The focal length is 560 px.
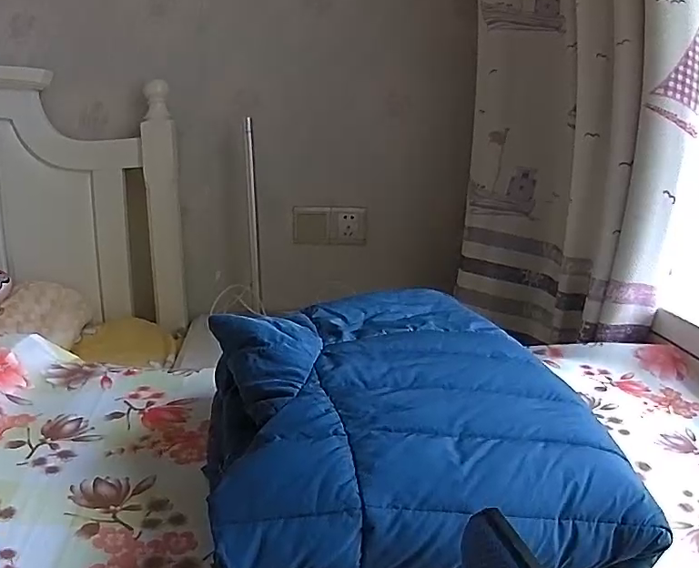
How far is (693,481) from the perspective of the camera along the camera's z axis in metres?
0.41

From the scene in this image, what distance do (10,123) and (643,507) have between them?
4.444ft

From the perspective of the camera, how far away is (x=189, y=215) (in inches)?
49.36

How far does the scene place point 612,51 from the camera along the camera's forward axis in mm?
762

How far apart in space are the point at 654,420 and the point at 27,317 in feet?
3.51

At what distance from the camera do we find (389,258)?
136.1 cm

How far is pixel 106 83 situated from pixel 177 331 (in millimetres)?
612

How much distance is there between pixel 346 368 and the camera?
0.34 meters

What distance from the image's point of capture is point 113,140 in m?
1.16

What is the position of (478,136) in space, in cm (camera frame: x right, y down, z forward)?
(26.6, -29.7, 109.4)

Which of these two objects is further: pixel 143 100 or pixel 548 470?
pixel 143 100

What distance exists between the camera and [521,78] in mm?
1019

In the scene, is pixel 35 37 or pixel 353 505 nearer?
pixel 353 505

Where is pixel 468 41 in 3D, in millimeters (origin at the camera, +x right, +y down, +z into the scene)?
(313, -595, 1279)

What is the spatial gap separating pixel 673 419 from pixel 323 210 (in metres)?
0.94

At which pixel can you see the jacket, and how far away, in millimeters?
[408, 453], 260 millimeters

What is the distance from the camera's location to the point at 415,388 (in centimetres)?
32.3
